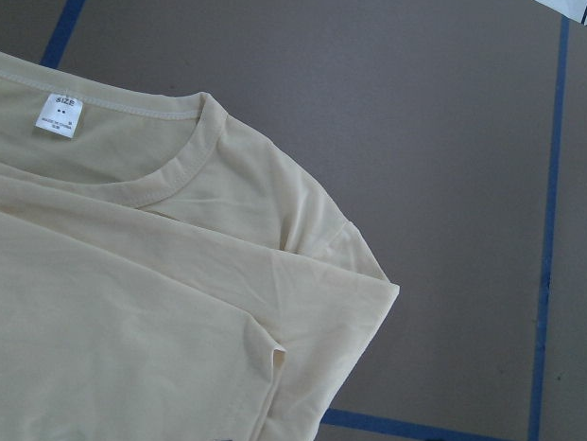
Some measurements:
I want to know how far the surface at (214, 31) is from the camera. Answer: 0.314 m.
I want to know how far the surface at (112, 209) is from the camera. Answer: 0.269 m.
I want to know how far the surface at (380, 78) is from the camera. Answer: 0.349 m.
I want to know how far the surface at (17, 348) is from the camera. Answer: 0.239 m.
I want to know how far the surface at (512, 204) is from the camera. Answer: 0.364 m.
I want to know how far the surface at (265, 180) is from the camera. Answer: 0.301 m.
